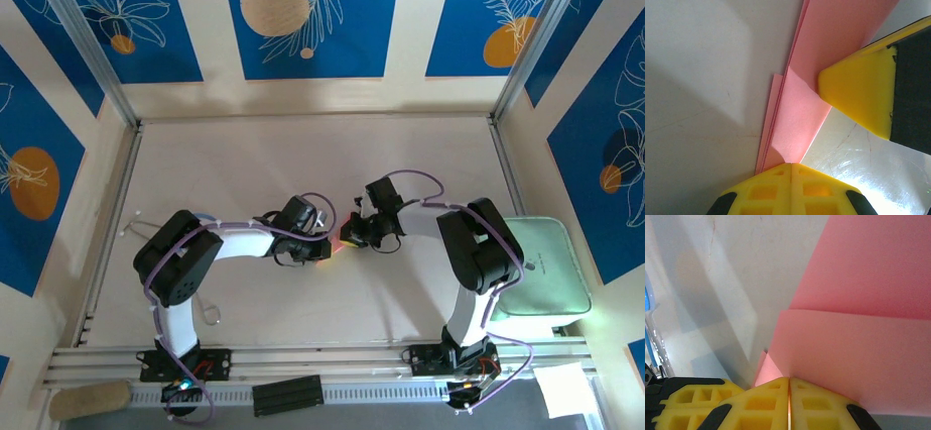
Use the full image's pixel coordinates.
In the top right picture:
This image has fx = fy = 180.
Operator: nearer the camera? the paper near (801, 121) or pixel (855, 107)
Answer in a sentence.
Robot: The nearer one is pixel (855, 107).
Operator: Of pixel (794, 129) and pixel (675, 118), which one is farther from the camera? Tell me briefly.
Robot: Farther: pixel (794, 129)
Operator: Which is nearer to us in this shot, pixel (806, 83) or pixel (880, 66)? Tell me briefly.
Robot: pixel (880, 66)
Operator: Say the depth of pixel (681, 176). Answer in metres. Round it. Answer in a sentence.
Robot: I'd estimate 0.07 m.
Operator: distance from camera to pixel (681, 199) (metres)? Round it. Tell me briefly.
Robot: About 0.07 m from the camera.
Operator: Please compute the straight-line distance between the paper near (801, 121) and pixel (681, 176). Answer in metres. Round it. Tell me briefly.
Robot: roughly 0.06 m
